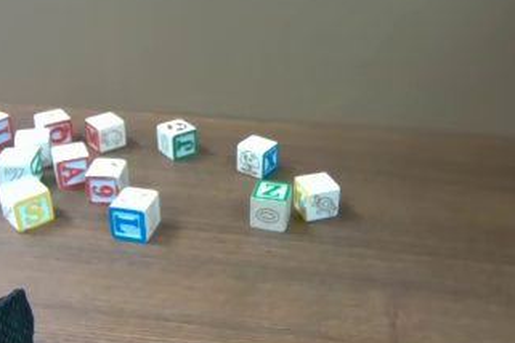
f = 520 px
the baseball cube at (316, 191) breadth - 3.9 centimetres.
the baseball cube at (316, 191) camera depth - 44.3 centimetres.
